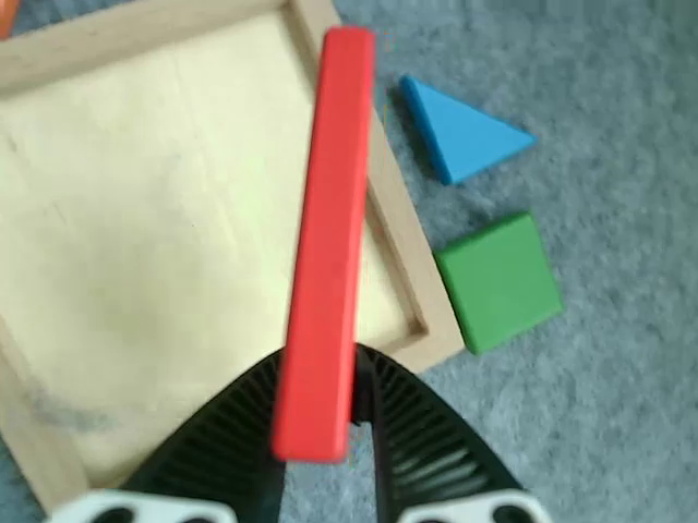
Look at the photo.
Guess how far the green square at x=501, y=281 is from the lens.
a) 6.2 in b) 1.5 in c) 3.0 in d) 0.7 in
a

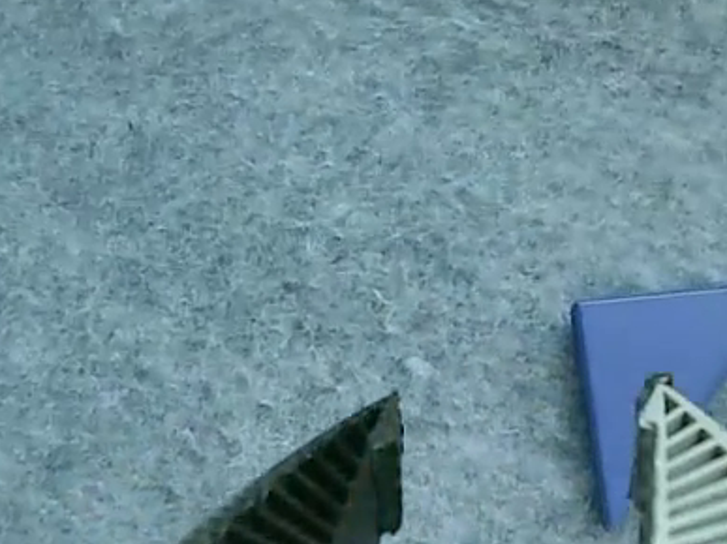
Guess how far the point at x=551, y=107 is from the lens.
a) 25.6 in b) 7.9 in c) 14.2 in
b

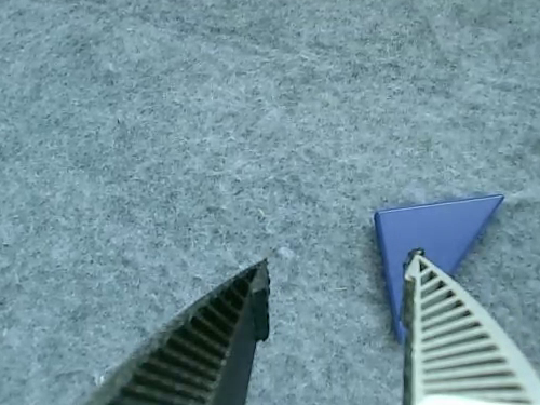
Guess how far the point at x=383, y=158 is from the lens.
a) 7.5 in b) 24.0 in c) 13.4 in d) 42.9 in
a

